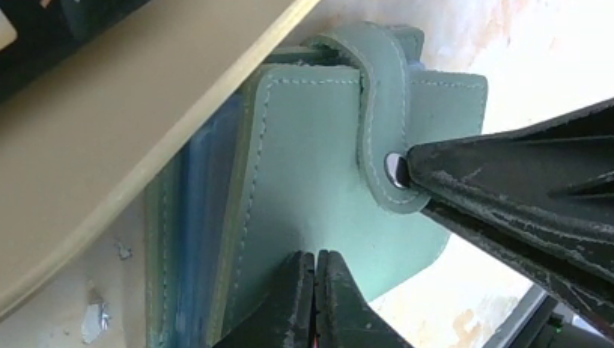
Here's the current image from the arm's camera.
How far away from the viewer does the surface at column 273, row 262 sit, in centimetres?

14.1 centimetres

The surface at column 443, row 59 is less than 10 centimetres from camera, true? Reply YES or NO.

NO

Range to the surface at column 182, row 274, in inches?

5.5 inches

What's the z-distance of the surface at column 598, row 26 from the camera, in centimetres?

38.4 centimetres

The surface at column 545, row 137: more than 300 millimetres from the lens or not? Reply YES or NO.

NO

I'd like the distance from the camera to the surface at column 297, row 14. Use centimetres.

8.0 centimetres

